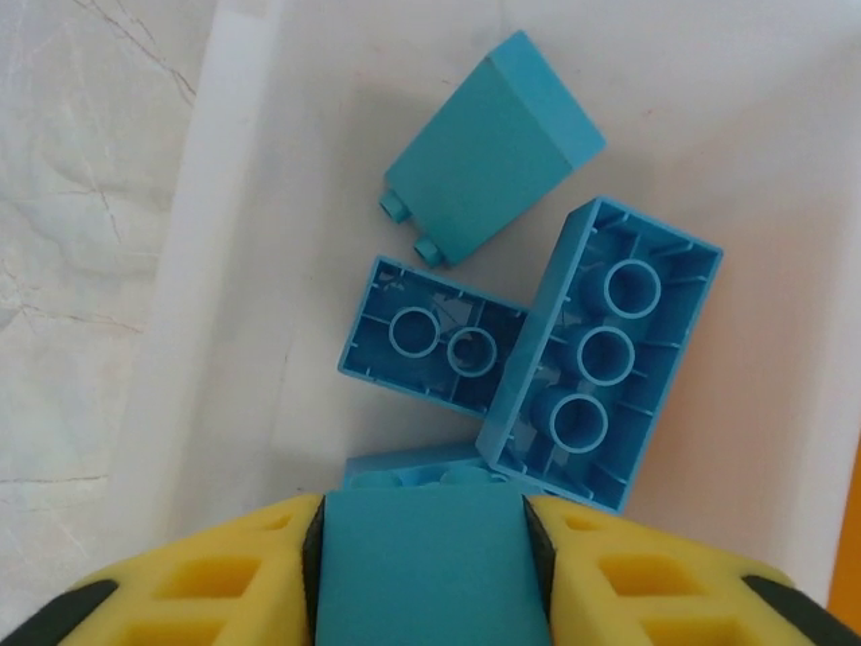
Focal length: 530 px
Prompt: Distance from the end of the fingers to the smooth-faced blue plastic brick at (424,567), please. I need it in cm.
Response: Estimated at 1.8cm.

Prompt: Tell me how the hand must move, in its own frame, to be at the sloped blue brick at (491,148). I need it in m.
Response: Go 0.015m to the right, 0.056m up and 0.058m forward.

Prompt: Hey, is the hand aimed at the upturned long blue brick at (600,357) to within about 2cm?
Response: No.

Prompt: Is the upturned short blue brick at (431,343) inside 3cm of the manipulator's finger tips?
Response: No.

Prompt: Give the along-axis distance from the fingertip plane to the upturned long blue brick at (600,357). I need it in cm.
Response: 3.7cm in the pointing direction.

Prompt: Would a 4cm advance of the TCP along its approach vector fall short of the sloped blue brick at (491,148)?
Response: Yes.

